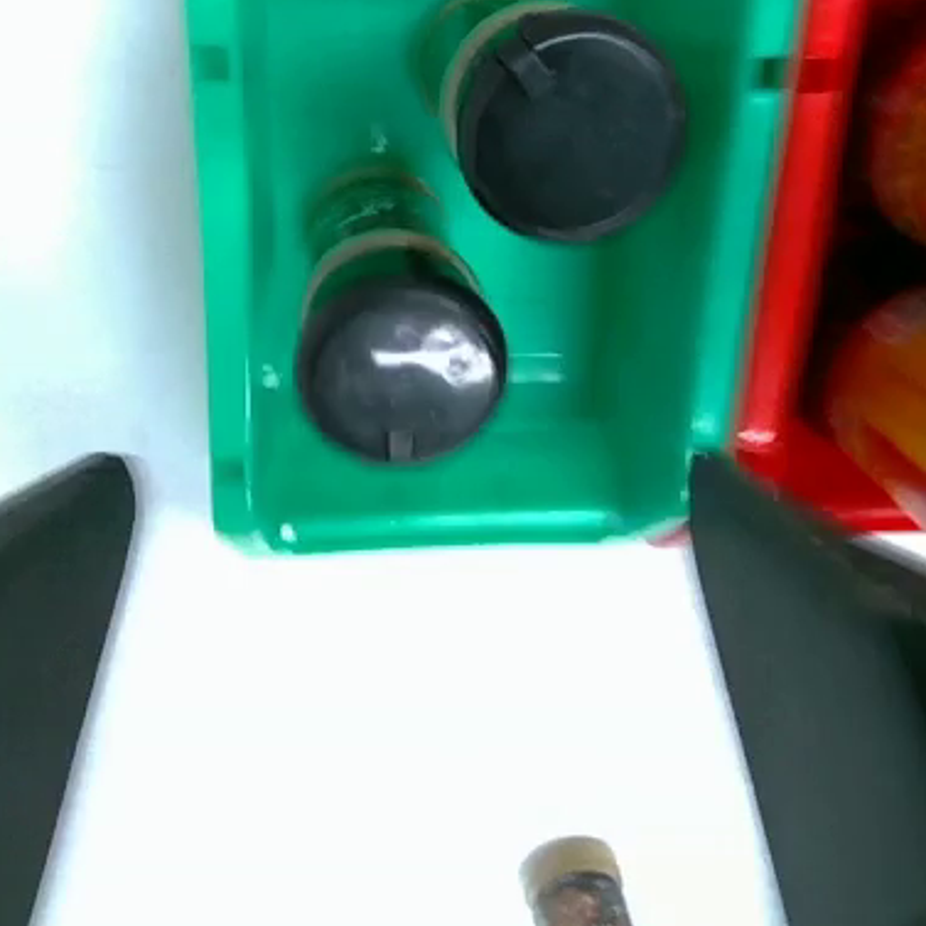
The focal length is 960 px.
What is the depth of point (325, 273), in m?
0.191
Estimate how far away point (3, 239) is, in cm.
26.9
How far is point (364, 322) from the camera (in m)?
0.174
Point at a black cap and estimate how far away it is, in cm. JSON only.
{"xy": [573, 106], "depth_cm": 16.2}
